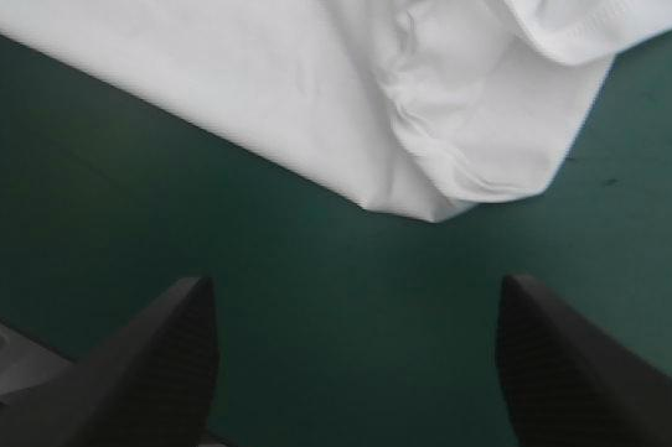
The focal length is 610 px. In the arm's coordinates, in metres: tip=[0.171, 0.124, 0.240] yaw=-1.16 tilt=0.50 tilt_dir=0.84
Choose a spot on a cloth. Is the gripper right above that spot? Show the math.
Cloth: at (409, 46)
Spot straight below the gripper: (424, 262)
Offset right in the picture ~ -0.007 m
Offset up in the picture ~ 0.098 m
Picture right, in the arm's axes = (cos(yaw), sin(yaw)) = (cos(-1.16), sin(-1.16)) = (0.399, -0.917)
Picture up, in the arm's axes = (-sin(yaw), cos(yaw)) = (0.917, 0.399)
Move = offset right * picture right + offset up * picture up = -0.007 * (0.399, -0.917) + 0.098 * (0.917, 0.399) = (0.087, 0.046) m
New position = tip + move = (0.171, 0.124) + (0.087, 0.046) = (0.258, 0.170) m
Distance to move = sqrt(0.087**2 + 0.046**2) = 0.098 m
Lined up (within 0.02 m)? 0.098 >= 0.02, so no
